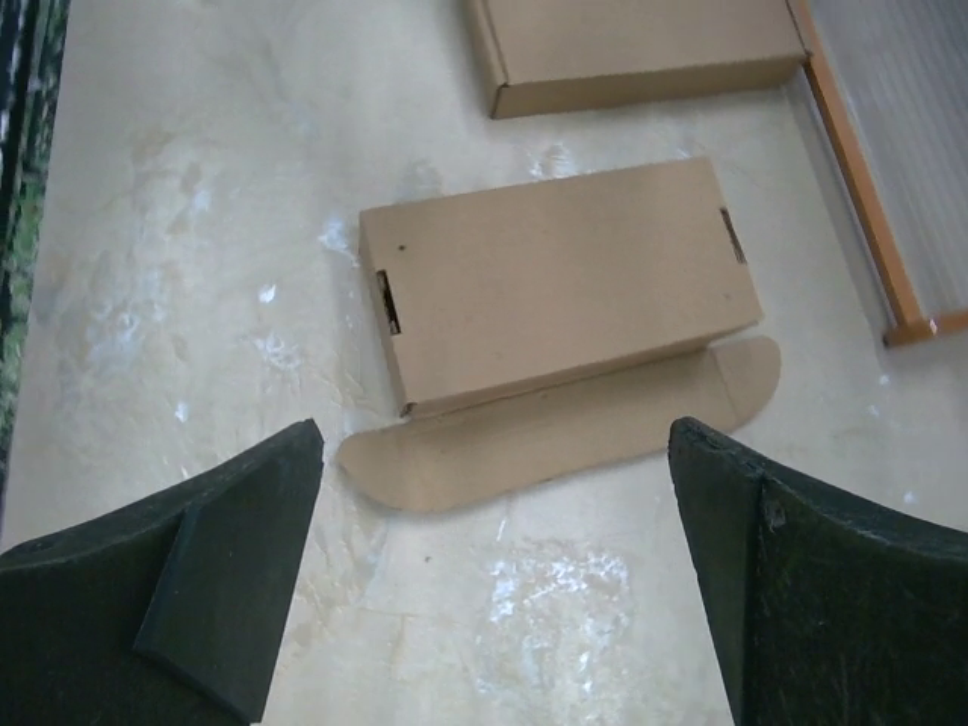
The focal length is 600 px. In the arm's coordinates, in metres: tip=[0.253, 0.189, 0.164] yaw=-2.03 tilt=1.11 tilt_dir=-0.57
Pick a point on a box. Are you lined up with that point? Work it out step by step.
Box: at (552, 56)
Where the gripper would land if it went straight down: (427, 464)
Gap right in the image: about 0.061 m
Gap up in the image: about 0.220 m
Image right, in the arm's axes = (cos(yaw), sin(yaw)) = (cos(-2.03), sin(-2.03)) = (-0.443, -0.896)
Image up, in the arm's axes = (-sin(yaw), cos(yaw)) = (0.896, -0.443)
Move = gap right * image right + gap up * image up = 0.061 * (-0.443, -0.896) + 0.220 * (0.896, -0.443) = (0.170, -0.152) m
Target = tip + move = (0.253, 0.189) + (0.170, -0.152) = (0.423, 0.037) m
Length of the move = sqrt(0.170^2 + (-0.152)^2) = 0.228 m
Lined up (within 0.02 m)? 0.228 >= 0.02, so no
